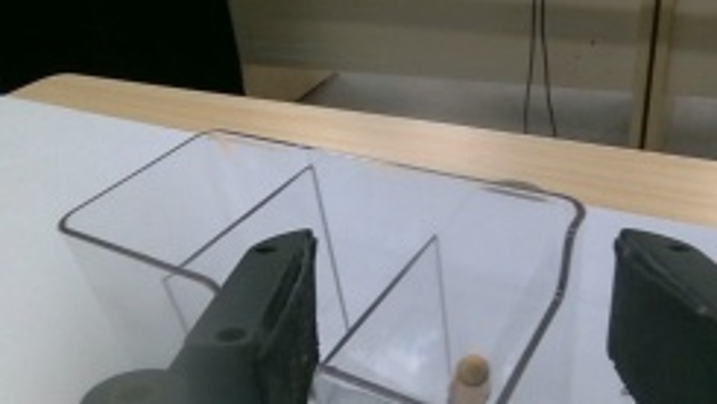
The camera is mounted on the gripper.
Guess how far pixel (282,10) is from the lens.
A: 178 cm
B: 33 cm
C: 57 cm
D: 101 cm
A
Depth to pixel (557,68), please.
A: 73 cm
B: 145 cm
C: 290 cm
B
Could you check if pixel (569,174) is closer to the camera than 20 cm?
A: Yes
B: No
B
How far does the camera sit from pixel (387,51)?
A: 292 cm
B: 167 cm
B
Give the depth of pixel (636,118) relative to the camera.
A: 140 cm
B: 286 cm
A
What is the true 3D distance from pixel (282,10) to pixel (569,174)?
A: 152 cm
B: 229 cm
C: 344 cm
A
